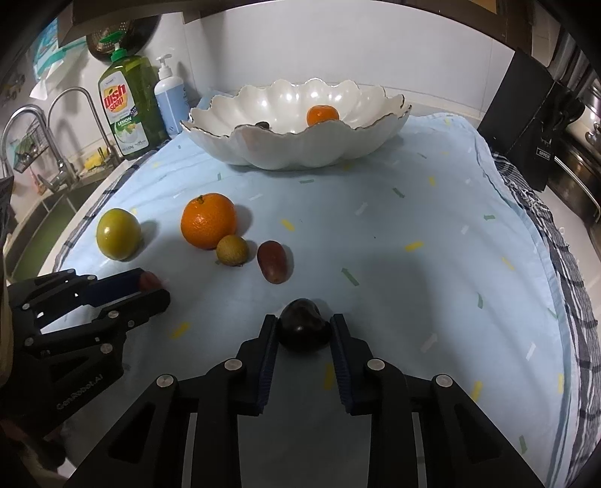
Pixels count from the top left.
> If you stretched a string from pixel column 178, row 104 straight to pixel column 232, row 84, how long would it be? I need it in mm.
It's about 111 mm.
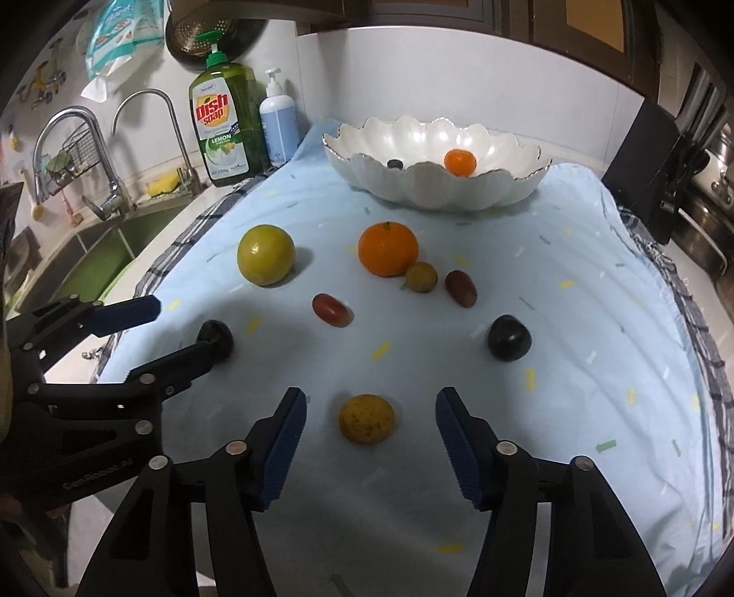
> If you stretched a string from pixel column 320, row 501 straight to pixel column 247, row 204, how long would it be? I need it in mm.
It's about 340 mm.
